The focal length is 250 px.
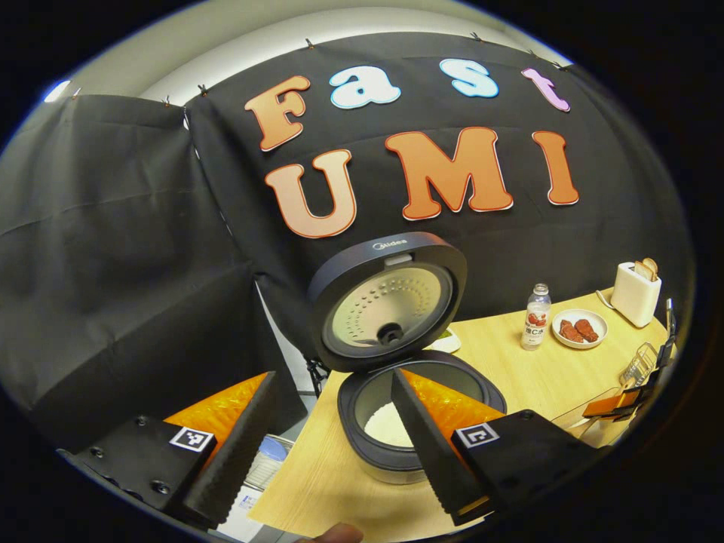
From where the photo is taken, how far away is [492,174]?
1.983ft

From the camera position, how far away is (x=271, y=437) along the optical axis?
93.3 centimetres

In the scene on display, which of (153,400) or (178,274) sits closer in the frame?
(153,400)

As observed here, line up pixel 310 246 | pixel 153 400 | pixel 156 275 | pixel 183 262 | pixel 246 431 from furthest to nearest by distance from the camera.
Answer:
pixel 310 246, pixel 183 262, pixel 156 275, pixel 153 400, pixel 246 431

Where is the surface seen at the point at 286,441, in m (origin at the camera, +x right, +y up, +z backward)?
(-0.380, -1.074, -0.965)

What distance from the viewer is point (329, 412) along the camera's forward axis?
461mm

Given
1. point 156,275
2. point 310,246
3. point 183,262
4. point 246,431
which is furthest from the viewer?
point 310,246

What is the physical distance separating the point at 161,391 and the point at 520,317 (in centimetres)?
113.9

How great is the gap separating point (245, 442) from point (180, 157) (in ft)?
3.52

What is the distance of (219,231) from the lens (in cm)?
80.2

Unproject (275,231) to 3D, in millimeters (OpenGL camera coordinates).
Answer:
(-334, 181, -884)

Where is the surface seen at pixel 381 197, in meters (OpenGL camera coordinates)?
(0.066, 0.258, -0.706)

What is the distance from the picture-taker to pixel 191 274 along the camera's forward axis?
618mm

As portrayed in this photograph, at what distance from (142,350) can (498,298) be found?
1086 millimetres

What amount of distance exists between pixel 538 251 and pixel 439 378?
635 millimetres

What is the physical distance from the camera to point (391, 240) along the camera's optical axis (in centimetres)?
26.9

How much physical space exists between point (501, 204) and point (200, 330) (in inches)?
40.41

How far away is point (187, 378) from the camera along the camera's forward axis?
48.7 cm

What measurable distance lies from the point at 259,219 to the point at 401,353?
2.517 feet

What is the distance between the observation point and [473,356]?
57.6 centimetres

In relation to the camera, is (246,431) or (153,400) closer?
(246,431)

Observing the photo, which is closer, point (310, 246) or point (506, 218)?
point (506, 218)

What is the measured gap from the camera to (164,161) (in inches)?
22.24
